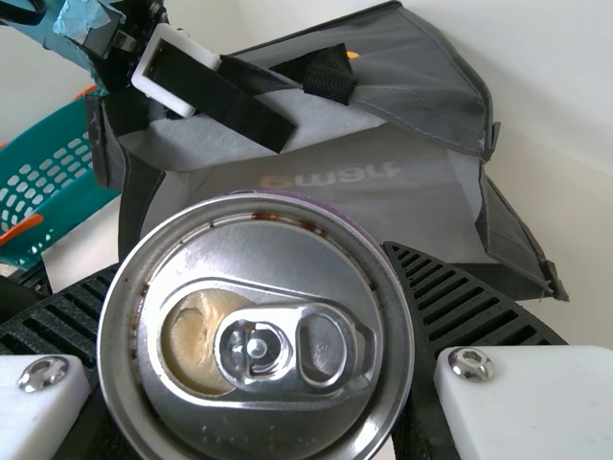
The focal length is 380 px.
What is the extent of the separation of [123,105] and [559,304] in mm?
401

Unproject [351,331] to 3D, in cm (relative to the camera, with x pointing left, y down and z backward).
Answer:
(-0.8, 1.9, -7.1)

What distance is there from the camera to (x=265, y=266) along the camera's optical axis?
76 millimetres

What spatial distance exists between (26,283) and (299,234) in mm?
617

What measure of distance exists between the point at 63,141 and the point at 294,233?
680 millimetres

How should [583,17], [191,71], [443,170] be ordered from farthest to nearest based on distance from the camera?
[443,170] > [583,17] > [191,71]

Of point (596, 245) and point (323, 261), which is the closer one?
point (323, 261)

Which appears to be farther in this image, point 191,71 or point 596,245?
point 596,245

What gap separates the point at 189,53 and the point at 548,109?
39.2 centimetres

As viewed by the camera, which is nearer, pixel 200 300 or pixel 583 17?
pixel 200 300

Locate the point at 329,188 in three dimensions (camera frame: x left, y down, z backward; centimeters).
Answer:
(-3.0, -5.4, -49.7)

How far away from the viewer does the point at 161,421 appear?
72 millimetres

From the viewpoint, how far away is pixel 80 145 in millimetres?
625

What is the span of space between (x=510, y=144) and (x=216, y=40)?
635 mm

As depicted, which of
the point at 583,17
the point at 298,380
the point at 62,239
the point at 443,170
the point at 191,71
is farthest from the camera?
the point at 62,239

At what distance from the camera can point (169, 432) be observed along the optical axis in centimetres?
7.1

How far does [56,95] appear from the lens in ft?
2.157

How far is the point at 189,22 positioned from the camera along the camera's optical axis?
2.471 ft

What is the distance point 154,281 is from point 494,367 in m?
0.066

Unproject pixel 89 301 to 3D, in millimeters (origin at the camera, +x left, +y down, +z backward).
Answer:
(50, 16, -85)

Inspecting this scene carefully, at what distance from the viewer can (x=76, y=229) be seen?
0.576 metres

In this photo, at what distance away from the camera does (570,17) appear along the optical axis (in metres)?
0.338

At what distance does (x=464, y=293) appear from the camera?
0.087 meters
